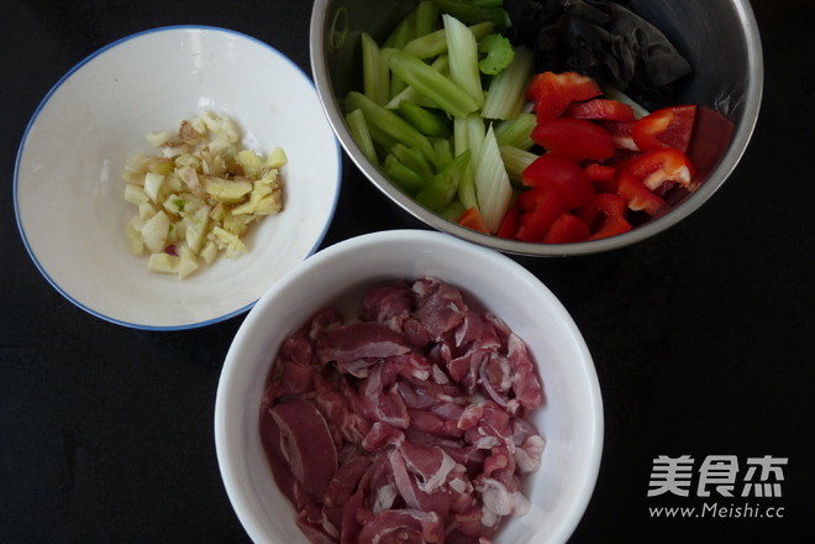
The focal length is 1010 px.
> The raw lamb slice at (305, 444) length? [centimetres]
around 4.1 cm
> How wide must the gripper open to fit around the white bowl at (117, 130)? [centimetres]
around 15.0 cm
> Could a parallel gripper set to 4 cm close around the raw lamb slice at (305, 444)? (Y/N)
Y
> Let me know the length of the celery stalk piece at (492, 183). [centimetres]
around 5.0 cm
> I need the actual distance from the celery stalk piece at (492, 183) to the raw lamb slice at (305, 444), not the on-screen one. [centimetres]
around 14.9 cm
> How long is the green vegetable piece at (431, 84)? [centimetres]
around 5.2 cm
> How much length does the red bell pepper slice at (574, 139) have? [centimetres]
around 3.8 cm
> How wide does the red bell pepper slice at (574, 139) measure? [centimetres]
around 1.8 cm
